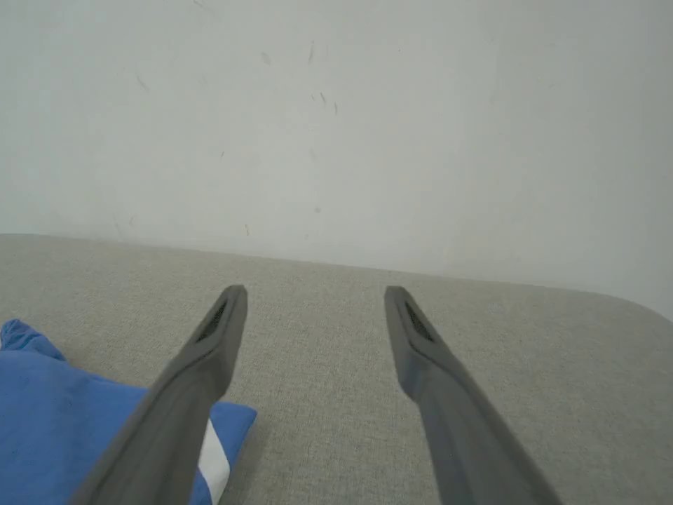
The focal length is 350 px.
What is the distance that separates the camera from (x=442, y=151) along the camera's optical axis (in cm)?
47.6

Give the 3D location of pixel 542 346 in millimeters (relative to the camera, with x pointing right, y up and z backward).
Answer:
(193, -89, -332)

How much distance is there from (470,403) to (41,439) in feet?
0.815

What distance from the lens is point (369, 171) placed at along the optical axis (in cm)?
50.6

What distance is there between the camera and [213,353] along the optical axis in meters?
0.078

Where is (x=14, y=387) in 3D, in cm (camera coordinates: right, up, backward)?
(-21.6, -9.1, -21.3)

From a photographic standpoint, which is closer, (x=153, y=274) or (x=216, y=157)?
(x=153, y=274)

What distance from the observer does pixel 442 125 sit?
0.458 metres

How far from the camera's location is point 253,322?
1.104 ft

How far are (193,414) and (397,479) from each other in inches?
7.63

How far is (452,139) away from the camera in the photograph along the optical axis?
18.33 inches

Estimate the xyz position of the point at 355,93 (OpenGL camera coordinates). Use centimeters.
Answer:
(2.4, 20.9, -45.4)

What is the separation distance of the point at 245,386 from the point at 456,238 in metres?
0.394

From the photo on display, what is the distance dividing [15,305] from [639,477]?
560mm

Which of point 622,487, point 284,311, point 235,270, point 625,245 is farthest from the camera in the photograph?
point 625,245

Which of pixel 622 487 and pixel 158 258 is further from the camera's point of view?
pixel 158 258

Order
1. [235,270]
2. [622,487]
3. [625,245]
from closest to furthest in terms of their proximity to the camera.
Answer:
[622,487] < [235,270] < [625,245]

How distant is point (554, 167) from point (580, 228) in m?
0.103

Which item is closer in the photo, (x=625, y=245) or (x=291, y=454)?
(x=291, y=454)

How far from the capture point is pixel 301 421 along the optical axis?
24.4 cm

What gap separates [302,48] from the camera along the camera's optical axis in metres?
0.435

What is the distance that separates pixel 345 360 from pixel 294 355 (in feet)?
0.145

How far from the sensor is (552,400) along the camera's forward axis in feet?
0.905
